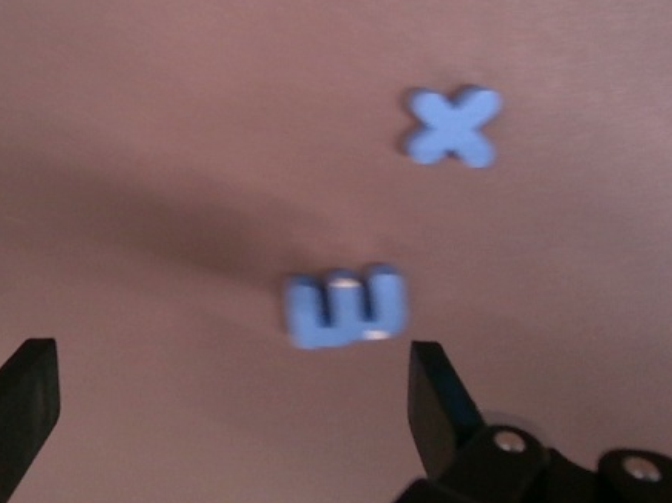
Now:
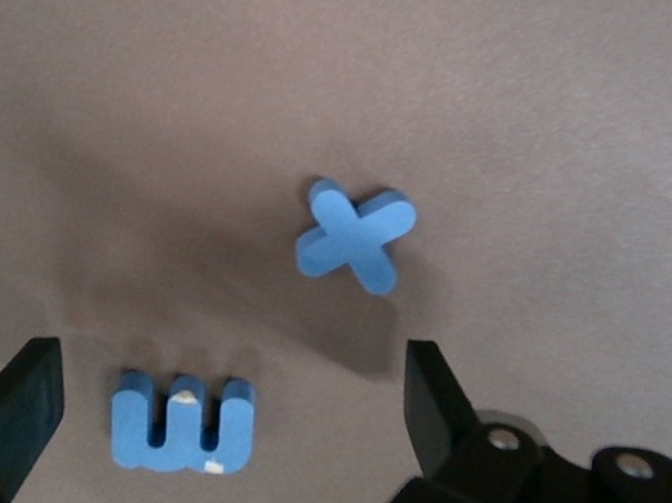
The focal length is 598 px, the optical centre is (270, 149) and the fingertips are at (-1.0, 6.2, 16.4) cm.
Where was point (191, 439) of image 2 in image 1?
[355, 315]
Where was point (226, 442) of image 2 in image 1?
[383, 313]
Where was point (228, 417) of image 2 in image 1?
[379, 292]
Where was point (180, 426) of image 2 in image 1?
[343, 307]
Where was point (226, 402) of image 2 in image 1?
[375, 281]
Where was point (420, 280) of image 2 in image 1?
[512, 151]
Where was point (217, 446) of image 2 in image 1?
[377, 318]
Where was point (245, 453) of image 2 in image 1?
[400, 316]
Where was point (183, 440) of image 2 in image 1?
[349, 318]
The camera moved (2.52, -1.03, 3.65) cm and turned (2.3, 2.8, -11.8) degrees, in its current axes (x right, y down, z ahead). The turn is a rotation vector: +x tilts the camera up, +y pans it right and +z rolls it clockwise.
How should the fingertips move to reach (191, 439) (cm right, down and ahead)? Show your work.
Match in image 1: (355, 315)
Lens distortion: small
Without the rotation = (355, 315) rotated by (-2.3, -2.8, 11.8) degrees = (288, 351)
Shift in x = 288 − 191 = 97 px
Pixels from centre = 288 − 270 = 18 px
Depth = (focal length × move right − pixels from centre × move ahead) ÷ shift = (598 × 2.52 − 18 × 3.65) ÷ 97 = (1506.96 − 65.7) ÷ 97 = 1441.26 ÷ 97 = 14.9 cm
Right of the camera = (x − centre x) × depth ÷ focal length = (191 − 270) × 14.9 ÷ 598 = -2.0 cm
Down from the camera = (y − centre y) × depth ÷ focal length = (439 − 149) × 14.9 ÷ 598 = 7.2 cm
From the fingertips = (right, down, depth) − fingertips = (-2.0, 7.2, 14.9) − (-1.0, 6.2, 16.4) = (-1.0, 1.0, -1.5) cm
Between the fingers? yes
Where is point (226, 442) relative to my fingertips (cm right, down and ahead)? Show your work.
Match in image 1: (383, 313)
Lens distortion: small
Without the rotation = (383, 313) rotated by (-2.3, -2.8, 11.8) degrees = (316, 355)
Shift in x = 316 − 226 = 90 px
Pixels from centre = 316 − 270 = 46 px
Depth = (focal length × move right − pixels from centre × move ahead) ÷ shift = (598 × 2.52 − 46 × 3.65) ÷ 90 = (1506.96 − 167.9) ÷ 90 = 1339.06 ÷ 90 = 14.9 cm
Right of the camera = (x − centre x) × depth ÷ focal length = (226 − 270) × 14.9 ÷ 598 = -1.1 cm
Down from the camera = (y − centre y) × depth ÷ focal length = (442 − 149) × 14.9 ÷ 598 = 7.3 cm
From the fingertips = (right, down, depth) − fingertips = (-1.1, 7.3, 14.9) − (-1.0, 6.2, 16.4) = (-0.1, 1.1, -1.5) cm
Between the fingers? yes
